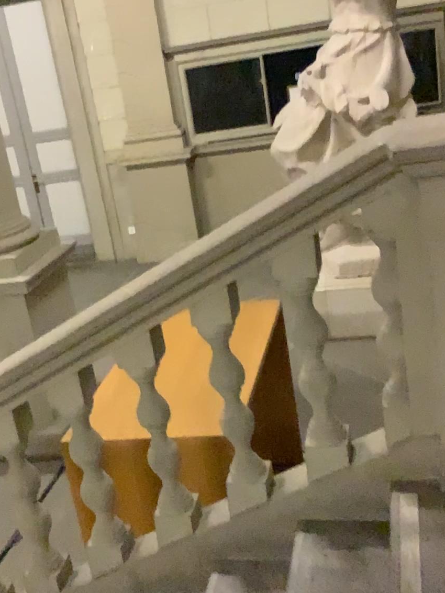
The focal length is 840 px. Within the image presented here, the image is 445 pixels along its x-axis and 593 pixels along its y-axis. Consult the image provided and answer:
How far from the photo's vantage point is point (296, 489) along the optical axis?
2.67 meters

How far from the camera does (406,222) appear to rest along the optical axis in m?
2.27

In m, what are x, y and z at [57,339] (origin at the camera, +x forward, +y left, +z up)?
(2.67, 0.53, -0.14)

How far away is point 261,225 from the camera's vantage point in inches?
93.6

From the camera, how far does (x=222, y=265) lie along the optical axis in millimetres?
2422

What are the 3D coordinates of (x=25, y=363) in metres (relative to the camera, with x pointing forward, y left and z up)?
(2.68, 0.63, -0.22)

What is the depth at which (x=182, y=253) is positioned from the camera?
254 centimetres

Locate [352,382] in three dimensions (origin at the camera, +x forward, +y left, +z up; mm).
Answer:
(2554, -391, -263)

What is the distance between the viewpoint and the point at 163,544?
9.52 ft

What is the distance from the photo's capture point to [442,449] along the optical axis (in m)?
2.46

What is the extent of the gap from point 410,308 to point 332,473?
2.01 ft

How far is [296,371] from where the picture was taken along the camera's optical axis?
258 cm

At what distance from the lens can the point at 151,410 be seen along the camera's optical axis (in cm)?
271

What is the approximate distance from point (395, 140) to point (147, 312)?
2.88 ft
